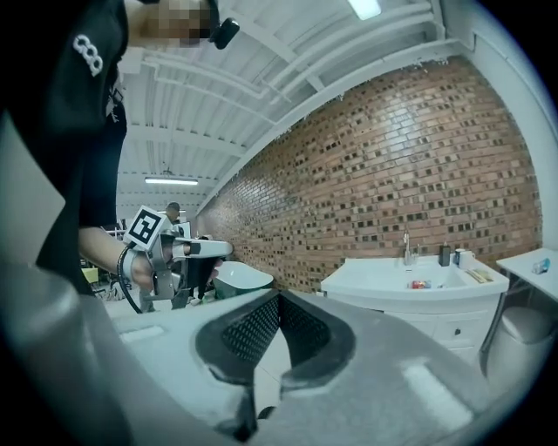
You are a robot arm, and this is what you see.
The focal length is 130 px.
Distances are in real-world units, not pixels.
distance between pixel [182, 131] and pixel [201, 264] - 2.610m.
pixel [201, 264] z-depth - 0.227m.
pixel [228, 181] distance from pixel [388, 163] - 2.949m.
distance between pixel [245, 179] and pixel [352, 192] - 1.884m.
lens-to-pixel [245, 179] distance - 2.344m.
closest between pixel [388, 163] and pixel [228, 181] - Pixel [388, 163].
